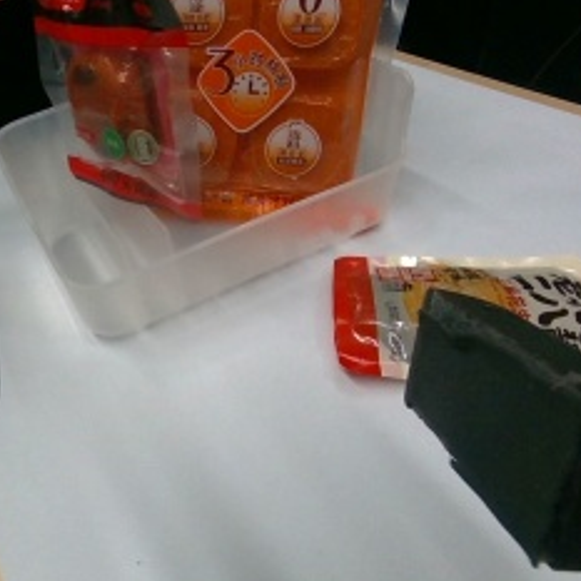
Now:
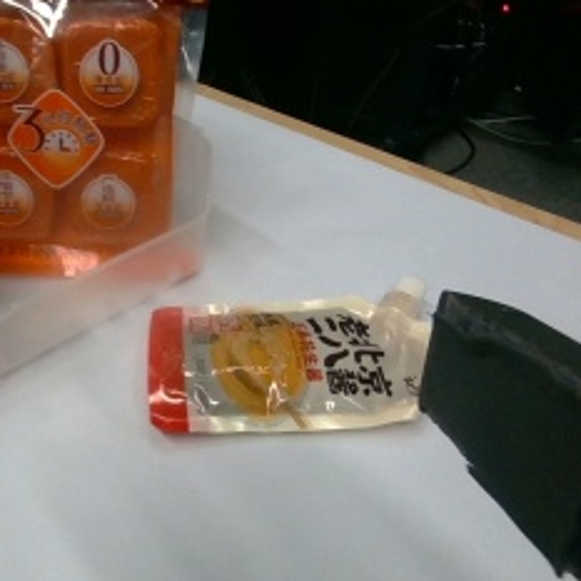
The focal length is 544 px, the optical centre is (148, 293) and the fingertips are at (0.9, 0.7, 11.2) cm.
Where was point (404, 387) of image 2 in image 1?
out of view
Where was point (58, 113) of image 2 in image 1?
[251, 55]
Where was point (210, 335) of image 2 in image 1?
[402, 284]
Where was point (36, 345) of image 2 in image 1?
[216, 282]
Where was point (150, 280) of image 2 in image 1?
[329, 230]
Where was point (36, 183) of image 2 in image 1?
[220, 126]
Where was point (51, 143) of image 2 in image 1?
[240, 86]
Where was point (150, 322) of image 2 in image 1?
[333, 270]
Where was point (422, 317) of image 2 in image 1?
out of view
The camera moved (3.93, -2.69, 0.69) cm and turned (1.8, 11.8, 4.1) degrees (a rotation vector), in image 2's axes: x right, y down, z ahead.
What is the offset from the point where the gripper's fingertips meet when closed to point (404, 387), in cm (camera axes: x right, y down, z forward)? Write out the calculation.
Same point in image 1: out of view, so can't triangulate
Depth by eye: about 27.6 cm
Right of the camera = (x - centre x) * depth / focal length = (404 - 148) * 27.6 / 544 = 13.0 cm
Down from the camera = (y - centre y) * depth / focal length = (387 - 293) * 27.6 / 544 = 4.8 cm
Offset = (right, down, depth) - fingertips = (13.0, 4.8, 27.6) - (0.9, 0.7, 11.2) = (12.1, 4.1, 16.4) cm
Would the fingertips close on that exact spot? no
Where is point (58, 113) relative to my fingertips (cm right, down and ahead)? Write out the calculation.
Same point in image 1: (251, 55)
Lens distortion: small
With the camera's turn undone = (251, 55) rotated by (-1.8, -11.8, -4.1) degrees = (121, 76)
Parallax in x = 121 - 58 = 63 px
Pixels from centre = 121 - 148 = -27 px
Depth = (focal length * move right - pixels from centre * move ahead) / parallax = (544 * 3.93 - (-27) * 0.69) / 63 = (2137.92 - (-18.63)) / 63 = 2156.55 / 63 = 34.2 cm
Right of the camera = (x - centre x) * depth / focal length = (58 - 148) * 34.2 / 544 = -5.7 cm
Down from the camera = (y - centre y) * depth / focal length = (113 - 293) * 34.2 / 544 = -11.3 cm
Offset = (right, down, depth) - fingertips = (-5.7, -11.3, 34.2) - (0.9, 0.7, 11.2) = (-6.6, -12.0, 23.0) cm
Would the fingertips close on that exact spot? no
